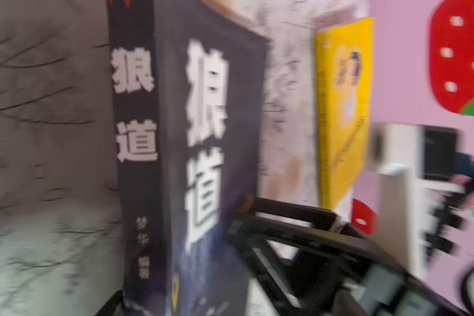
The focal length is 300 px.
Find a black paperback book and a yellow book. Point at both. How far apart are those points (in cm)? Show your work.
Black paperback book: pixel (188, 62), depth ≈ 10.4 cm
Yellow book: pixel (344, 43), depth ≈ 31.7 cm
Difference in the image plane ≈ 14.9 cm
Depth difference = 31.7 - 10.4 = 21.3 cm
Total distance = √(difference in the image plane² + depth difference²) = √(14.9² + 21.3²) = 26.0 cm
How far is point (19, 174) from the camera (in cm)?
10.6
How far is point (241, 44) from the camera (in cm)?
16.9
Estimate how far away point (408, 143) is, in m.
0.156
